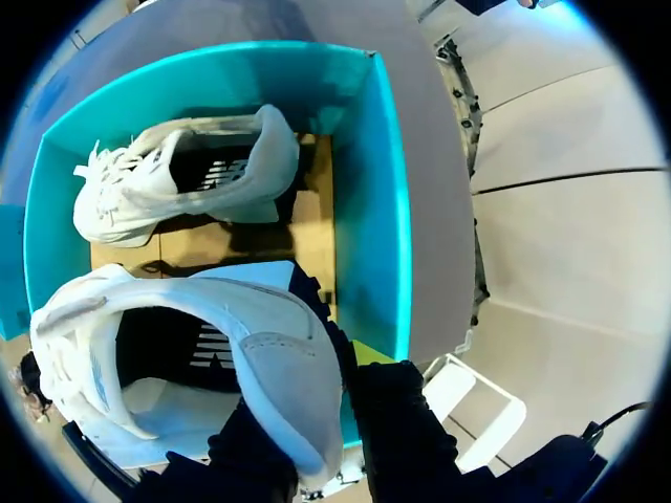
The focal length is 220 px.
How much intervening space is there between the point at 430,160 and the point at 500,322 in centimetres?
123.9

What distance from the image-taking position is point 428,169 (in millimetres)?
287

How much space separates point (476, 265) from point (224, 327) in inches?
62.54

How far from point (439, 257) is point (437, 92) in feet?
1.003

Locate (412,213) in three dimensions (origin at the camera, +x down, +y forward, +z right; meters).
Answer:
(-0.059, 0.282, 0.106)

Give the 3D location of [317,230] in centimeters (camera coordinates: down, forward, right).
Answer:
(-3.0, 24.5, -1.8)

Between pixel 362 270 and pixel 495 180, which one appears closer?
pixel 362 270

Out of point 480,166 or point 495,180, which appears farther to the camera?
point 480,166

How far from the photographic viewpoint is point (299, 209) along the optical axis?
0.786ft

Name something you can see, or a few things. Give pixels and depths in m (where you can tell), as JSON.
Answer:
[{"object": "shoebox", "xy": [380, 209], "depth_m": 0.141}, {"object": "shoe", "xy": [267, 363]}]

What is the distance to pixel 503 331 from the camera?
3.131ft

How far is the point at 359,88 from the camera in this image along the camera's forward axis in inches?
5.78

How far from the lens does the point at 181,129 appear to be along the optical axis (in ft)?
0.391

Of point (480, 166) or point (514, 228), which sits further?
point (480, 166)

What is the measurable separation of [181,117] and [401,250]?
0.792 ft

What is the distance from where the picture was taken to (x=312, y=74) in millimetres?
133

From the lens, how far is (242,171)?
0.181 metres

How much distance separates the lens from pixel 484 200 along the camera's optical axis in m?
0.993
